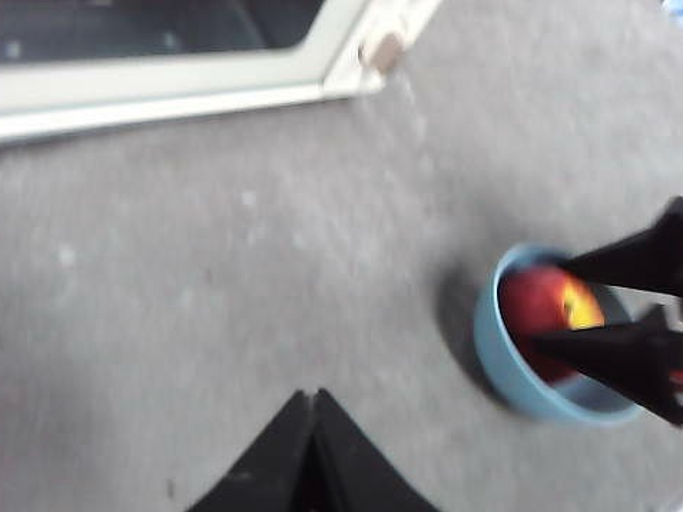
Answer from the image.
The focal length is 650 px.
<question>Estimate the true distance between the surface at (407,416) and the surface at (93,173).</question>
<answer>9.6 inches</answer>
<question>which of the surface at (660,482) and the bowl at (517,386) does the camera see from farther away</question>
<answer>the surface at (660,482)</answer>
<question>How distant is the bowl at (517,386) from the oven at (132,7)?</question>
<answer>12.2 inches</answer>
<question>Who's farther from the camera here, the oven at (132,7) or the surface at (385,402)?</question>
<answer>the surface at (385,402)</answer>
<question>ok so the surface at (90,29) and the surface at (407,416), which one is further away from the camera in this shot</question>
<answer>the surface at (407,416)</answer>
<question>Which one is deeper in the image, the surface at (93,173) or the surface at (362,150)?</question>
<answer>the surface at (362,150)</answer>
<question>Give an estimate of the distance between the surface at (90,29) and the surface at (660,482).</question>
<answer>18.4 inches</answer>
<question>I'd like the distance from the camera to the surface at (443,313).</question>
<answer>18.3 inches</answer>
